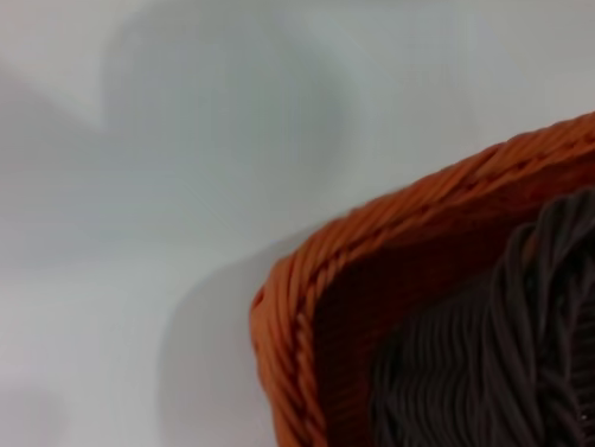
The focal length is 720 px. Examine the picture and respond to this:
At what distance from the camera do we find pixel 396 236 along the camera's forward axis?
0.240 metres

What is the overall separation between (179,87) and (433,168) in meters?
0.131

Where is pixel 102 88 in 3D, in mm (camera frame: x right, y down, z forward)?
(-73, -51, 275)

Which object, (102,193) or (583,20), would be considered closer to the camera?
(102,193)

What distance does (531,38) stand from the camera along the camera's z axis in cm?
37.0

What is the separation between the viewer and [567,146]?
274mm

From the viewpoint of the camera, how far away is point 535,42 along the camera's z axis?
37.2 cm

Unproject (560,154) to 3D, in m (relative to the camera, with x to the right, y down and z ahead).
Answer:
(0.101, -0.026, 0.272)

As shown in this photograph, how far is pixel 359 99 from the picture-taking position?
326mm

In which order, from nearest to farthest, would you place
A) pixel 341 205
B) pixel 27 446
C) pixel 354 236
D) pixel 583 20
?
1. pixel 354 236
2. pixel 27 446
3. pixel 341 205
4. pixel 583 20

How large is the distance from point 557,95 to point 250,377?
0.221 m

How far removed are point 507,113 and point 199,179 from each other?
17.0 centimetres

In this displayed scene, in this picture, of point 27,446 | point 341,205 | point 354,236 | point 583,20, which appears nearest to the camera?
point 354,236

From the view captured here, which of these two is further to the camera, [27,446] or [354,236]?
[27,446]

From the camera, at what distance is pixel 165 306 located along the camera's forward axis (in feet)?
0.964

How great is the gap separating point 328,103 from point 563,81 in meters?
0.146

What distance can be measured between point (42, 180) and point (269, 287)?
0.101 metres

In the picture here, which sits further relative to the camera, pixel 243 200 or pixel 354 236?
pixel 243 200

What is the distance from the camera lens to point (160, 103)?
0.936ft

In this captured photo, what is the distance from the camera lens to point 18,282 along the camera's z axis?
268 mm

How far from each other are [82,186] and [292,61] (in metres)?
0.102

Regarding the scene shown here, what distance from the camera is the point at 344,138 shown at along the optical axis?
0.324 m

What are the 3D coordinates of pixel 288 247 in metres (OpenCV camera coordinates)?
(-0.004, 0.010, 0.317)
